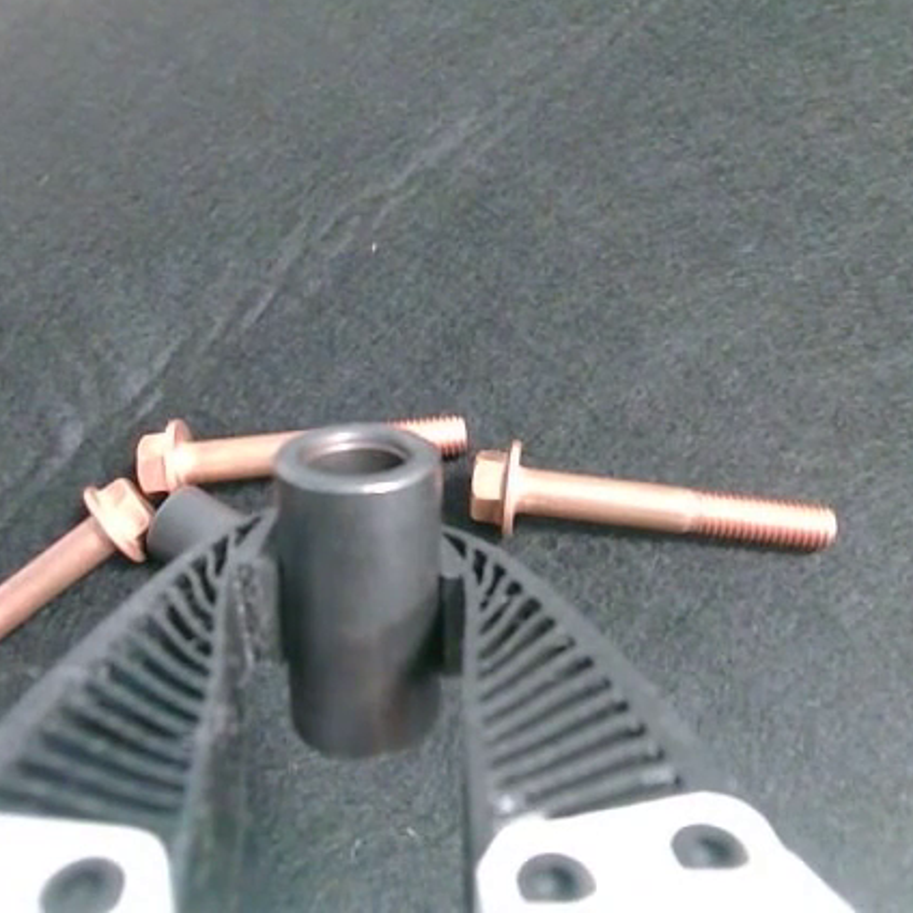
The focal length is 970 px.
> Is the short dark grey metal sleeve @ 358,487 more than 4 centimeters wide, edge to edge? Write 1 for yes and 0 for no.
0
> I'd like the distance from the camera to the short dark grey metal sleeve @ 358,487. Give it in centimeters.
10.9
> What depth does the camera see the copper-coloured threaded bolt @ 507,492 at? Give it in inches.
8.2
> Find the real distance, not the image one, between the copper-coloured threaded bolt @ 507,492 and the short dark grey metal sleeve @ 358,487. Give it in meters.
0.103
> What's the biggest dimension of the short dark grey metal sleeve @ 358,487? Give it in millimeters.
41
